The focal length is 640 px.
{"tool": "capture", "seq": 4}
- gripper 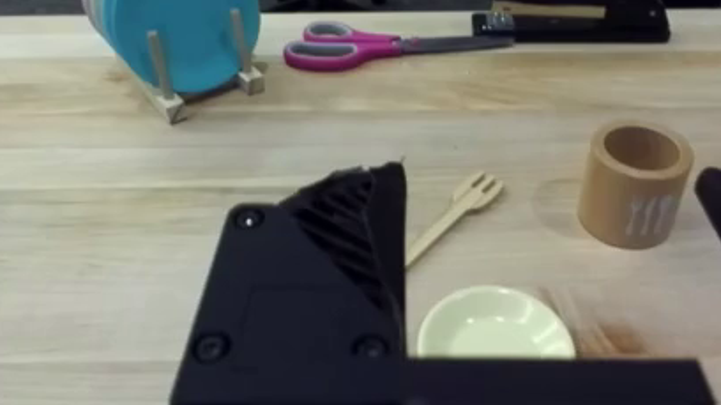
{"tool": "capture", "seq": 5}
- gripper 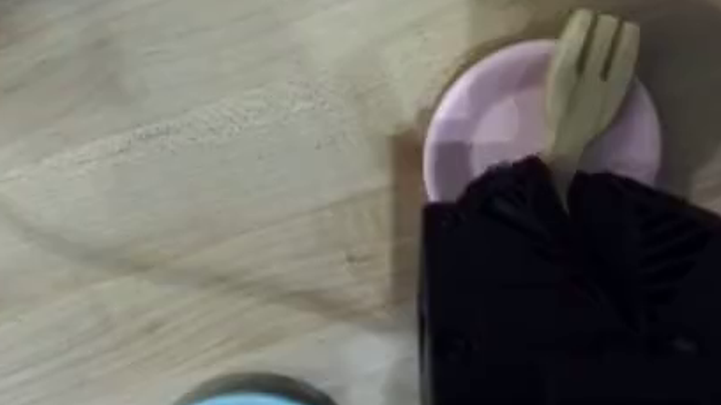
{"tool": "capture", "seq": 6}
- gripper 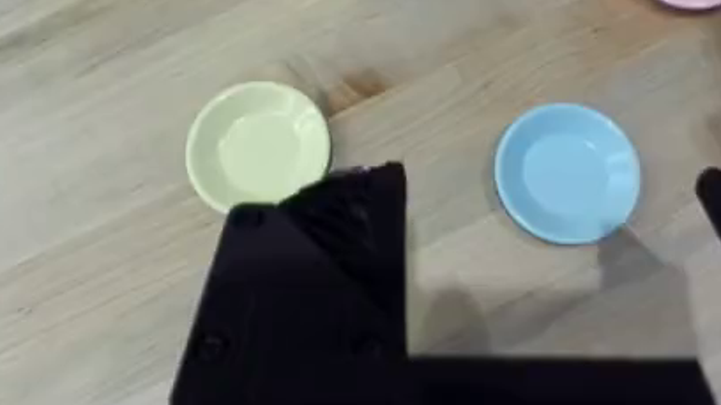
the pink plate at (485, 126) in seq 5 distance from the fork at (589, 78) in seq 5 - 3.7 cm.
